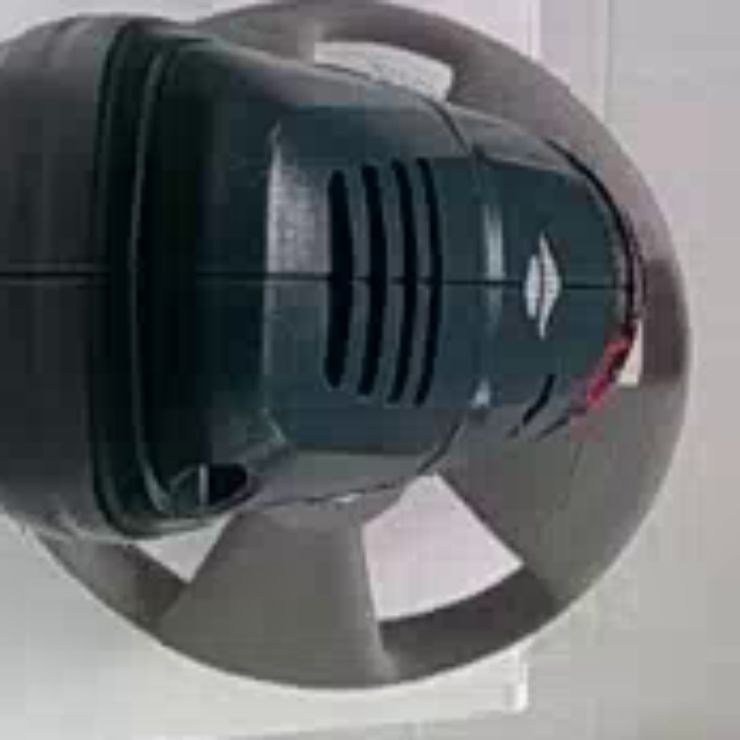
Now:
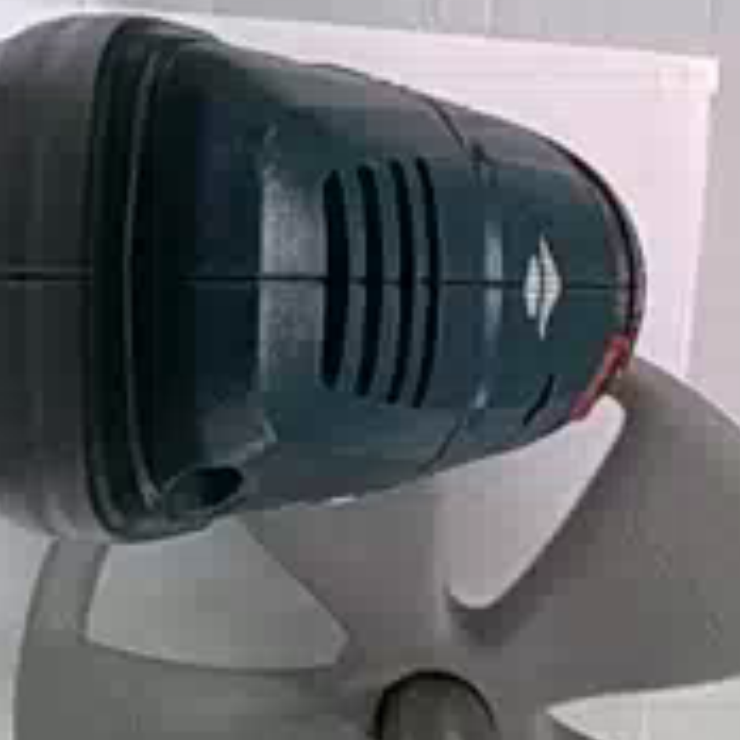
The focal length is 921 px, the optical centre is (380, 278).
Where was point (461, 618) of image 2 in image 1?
hidden
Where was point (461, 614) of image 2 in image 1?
hidden
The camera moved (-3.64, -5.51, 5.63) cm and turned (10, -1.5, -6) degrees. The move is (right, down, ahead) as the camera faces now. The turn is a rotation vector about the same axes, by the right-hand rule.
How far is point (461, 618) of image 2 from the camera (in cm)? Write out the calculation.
In image 1: hidden, so can't triangulate
Estimated depth ≈ 31.2 cm
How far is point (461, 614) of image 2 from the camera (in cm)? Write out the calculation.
In image 1: hidden, so can't triangulate
Estimated depth ≈ 31.6 cm
